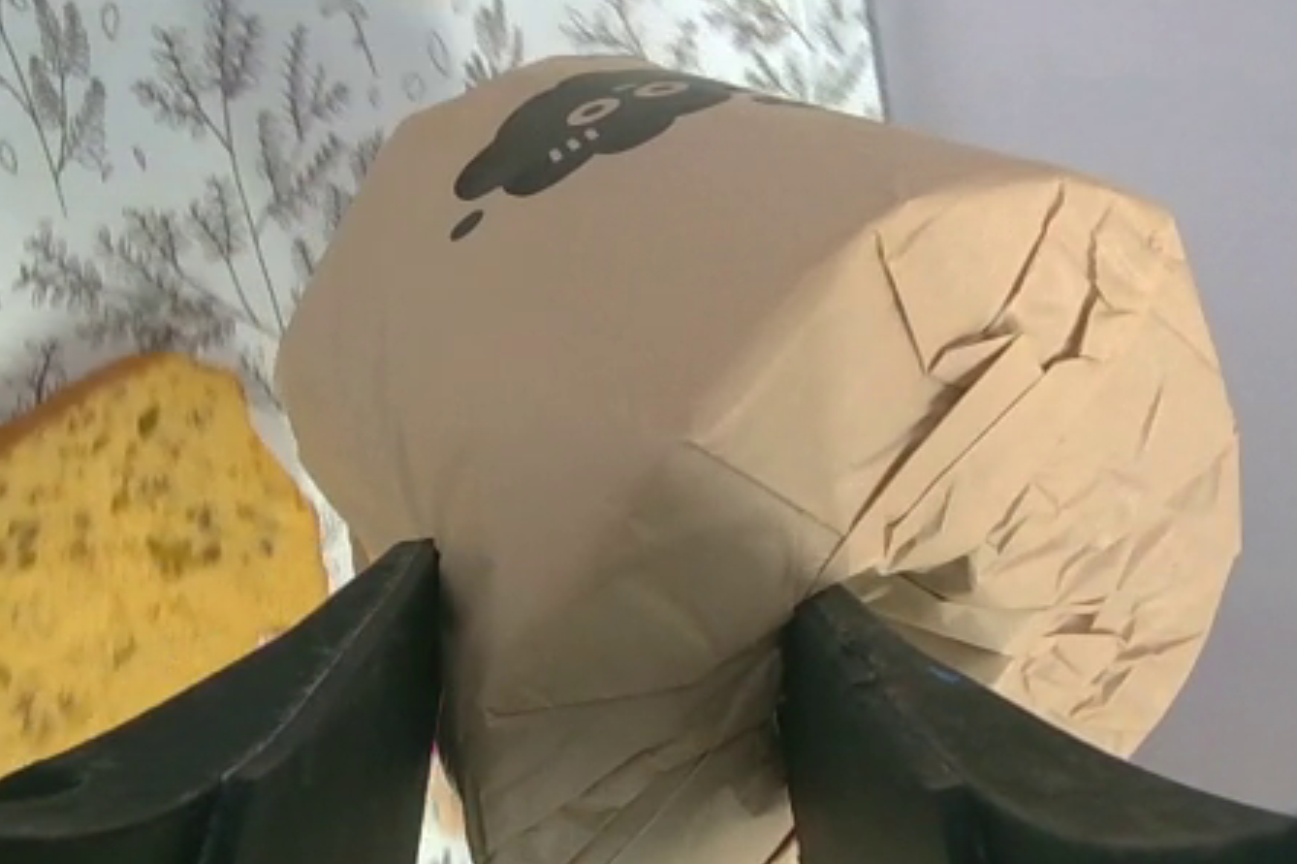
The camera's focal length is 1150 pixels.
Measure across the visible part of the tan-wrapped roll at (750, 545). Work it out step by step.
True size: about 13.4 cm
Opposite edges: (296, 430), (1195, 659)
Apparent size = sqrt((1195 - 296)^2 + (659 - 430)^2) = 928 px
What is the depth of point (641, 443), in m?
0.112
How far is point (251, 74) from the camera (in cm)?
26.7
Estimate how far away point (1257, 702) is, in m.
0.429
